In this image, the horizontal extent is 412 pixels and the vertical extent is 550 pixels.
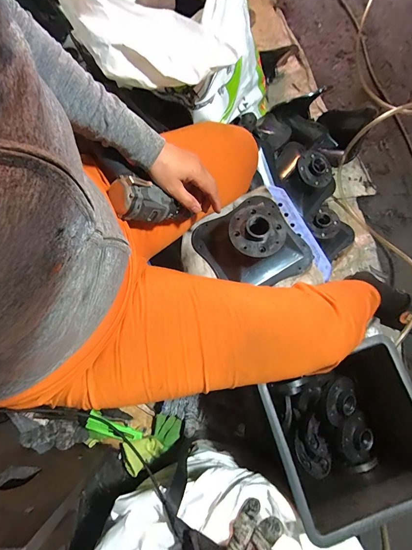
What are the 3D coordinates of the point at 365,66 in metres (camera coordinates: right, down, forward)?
(0.590, -0.772, 1.129)

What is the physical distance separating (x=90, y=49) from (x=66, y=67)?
239 mm

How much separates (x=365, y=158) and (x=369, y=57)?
0.427 meters

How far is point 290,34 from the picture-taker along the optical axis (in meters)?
1.188

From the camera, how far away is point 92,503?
2.127ft

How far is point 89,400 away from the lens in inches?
16.01

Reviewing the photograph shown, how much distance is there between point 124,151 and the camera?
16.71 inches

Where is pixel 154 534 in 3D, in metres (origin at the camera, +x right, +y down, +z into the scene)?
(-0.086, 0.430, 0.476)

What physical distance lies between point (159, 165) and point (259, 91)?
56.1 centimetres

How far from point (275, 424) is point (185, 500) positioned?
0.200 metres

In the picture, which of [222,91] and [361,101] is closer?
[222,91]

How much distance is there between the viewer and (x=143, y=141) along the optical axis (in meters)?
0.418

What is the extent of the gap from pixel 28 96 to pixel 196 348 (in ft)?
1.021

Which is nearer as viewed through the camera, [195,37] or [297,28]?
[195,37]

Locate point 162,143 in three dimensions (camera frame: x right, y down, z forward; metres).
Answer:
(-0.061, -0.186, 0.431)

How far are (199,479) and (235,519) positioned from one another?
87 mm

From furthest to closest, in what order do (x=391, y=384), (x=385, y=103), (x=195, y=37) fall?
(x=385, y=103), (x=391, y=384), (x=195, y=37)

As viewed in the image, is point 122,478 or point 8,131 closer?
point 8,131

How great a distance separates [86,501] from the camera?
0.650 m

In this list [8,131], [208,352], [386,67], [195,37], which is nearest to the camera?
[8,131]

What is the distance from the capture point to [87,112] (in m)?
0.399

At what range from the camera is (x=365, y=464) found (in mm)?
585

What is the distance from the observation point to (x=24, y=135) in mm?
203
